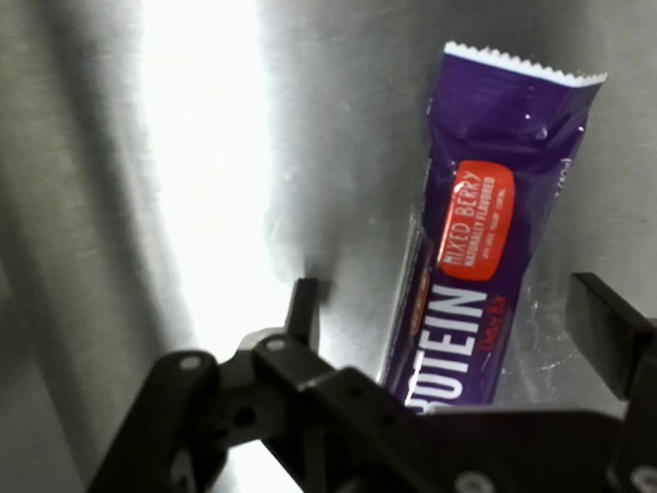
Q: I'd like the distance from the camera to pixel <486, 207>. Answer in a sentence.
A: Looking through the camera, pixel <486, 207> is about 14.5 cm away.
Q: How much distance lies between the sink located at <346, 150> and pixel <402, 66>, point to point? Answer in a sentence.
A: Between the sink located at <346, 150> and pixel <402, 66>, the distance is 3.1 cm.
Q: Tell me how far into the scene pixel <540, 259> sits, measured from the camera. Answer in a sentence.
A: Pixel <540, 259> has a depth from the camera of 17.0 cm.
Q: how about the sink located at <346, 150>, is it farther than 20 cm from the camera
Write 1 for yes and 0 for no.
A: 0
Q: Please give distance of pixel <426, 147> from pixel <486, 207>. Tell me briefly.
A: Straight-line distance, pixel <426, 147> to pixel <486, 207>: 3.0 cm.
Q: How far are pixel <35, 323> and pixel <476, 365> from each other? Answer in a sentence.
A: Measured in 3D, the distance from pixel <35, 323> to pixel <476, 365> is 13.5 cm.
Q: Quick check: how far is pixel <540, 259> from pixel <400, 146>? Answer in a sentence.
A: The direct distance between pixel <540, 259> and pixel <400, 146> works out to 6.3 cm.
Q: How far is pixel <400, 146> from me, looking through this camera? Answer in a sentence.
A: From the lens, pixel <400, 146> is about 16.1 cm away.
